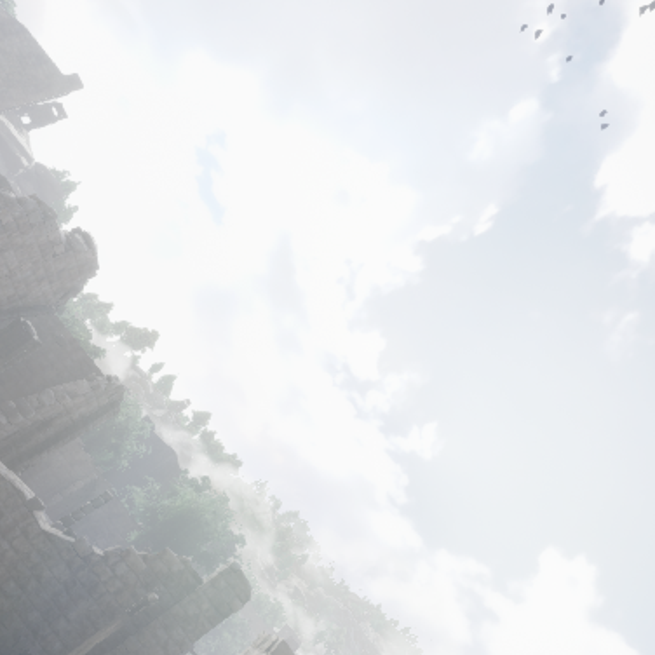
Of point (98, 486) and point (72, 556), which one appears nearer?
point (72, 556)

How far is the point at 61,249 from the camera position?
15305 mm

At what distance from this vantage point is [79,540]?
58.2 ft

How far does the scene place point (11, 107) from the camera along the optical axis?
57.6 m

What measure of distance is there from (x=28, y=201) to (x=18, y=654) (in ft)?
40.8

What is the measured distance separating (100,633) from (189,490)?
29551mm

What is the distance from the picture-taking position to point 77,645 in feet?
54.8

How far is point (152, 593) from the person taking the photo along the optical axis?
1595 centimetres

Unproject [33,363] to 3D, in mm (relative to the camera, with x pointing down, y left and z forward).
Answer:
(2032, 13418, 28806)

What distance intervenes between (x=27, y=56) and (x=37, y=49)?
1.12 metres

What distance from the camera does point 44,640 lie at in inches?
654

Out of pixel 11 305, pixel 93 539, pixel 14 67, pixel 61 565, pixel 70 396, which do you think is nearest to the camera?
pixel 11 305

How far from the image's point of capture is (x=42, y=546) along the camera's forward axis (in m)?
17.5

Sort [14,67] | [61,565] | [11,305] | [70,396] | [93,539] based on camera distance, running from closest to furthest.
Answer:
[11,305] → [61,565] → [70,396] → [93,539] → [14,67]

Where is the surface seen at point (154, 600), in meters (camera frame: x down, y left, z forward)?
(7.36, 4.51, 14.94)

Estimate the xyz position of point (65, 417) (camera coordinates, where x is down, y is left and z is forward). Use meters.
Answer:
(4.24, 11.22, 26.41)

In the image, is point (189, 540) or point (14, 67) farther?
point (14, 67)

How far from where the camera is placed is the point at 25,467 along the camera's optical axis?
2759 cm

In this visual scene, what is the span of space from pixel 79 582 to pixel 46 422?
1013 centimetres

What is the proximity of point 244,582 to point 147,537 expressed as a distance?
97.1 feet

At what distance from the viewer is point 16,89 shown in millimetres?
57619

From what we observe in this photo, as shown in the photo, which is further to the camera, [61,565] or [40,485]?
[40,485]

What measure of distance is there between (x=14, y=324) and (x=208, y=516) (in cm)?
3387
